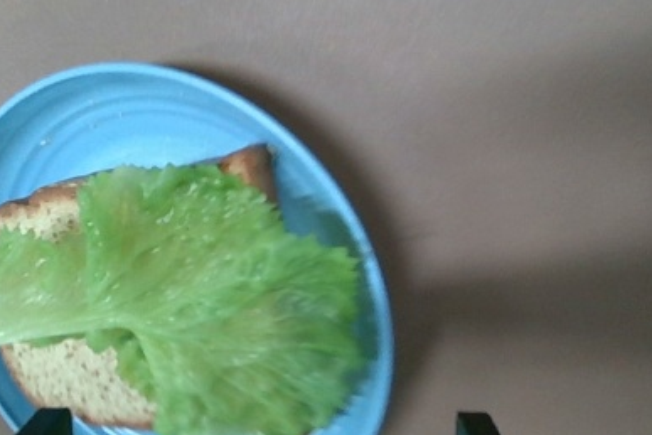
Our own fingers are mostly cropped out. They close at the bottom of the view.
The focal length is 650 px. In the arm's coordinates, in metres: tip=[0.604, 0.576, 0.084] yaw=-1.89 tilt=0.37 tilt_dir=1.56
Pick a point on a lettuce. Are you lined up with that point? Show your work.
Lettuce: at (192, 306)
Where the gripper would land: (346, 323)
Error right in the picture ≈ -0.043 m
Error up in the picture ≈ 0.012 m
Picture right, in the arm's axes = (cos(yaw), sin(yaw)) = (cos(-1.89), sin(-1.89)) = (-0.314, -0.949)
Picture up, in the arm's axes = (-sin(yaw), cos(yaw)) = (0.949, -0.314)
Move = error right · picture right + error up · picture up = -0.043 · (-0.314, -0.949) + 0.012 · (0.949, -0.314) = (0.025, 0.037) m
Goal = tip + move = (0.604, 0.576) + (0.025, 0.037) = (0.629, 0.613) m
Distance to move = √(0.025² + 0.037²) = 0.045 m
Lined up (within 0.02 m)? 0.045 ≥ 0.02, so no
